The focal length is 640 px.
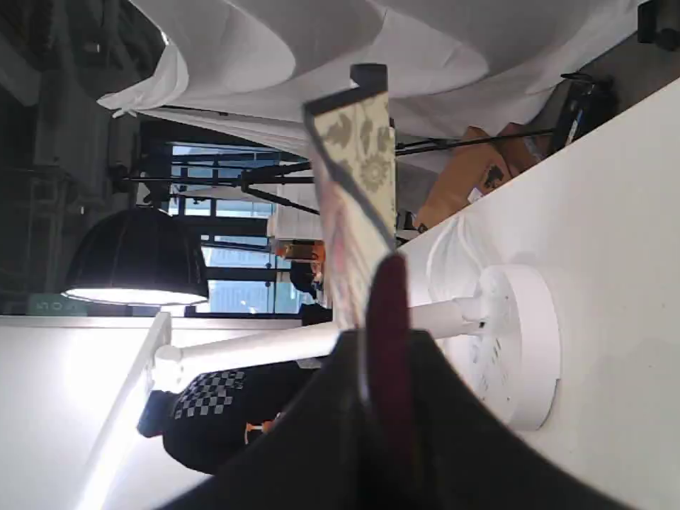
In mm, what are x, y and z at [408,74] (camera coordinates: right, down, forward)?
(251, -665, 2305)

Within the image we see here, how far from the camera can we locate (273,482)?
0.219 ft

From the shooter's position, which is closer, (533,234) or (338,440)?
(338,440)

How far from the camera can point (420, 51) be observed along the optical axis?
213.7 cm

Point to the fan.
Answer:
(355,212)

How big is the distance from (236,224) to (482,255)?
460.9 cm

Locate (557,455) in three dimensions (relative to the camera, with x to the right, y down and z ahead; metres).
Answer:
(0.175, 0.160, 0.513)

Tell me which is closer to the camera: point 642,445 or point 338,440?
point 338,440

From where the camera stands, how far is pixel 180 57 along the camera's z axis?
2.261 m

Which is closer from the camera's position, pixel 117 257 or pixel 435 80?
pixel 435 80

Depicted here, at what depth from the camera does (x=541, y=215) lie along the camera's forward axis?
56.4cm

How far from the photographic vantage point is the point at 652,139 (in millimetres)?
403

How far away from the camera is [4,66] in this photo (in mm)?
4685

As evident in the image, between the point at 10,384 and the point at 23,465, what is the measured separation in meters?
0.444

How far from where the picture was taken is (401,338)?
108 millimetres

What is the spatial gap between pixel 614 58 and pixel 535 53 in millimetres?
265

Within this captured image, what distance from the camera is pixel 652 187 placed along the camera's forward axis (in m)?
0.401

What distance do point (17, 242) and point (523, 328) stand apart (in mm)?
5056
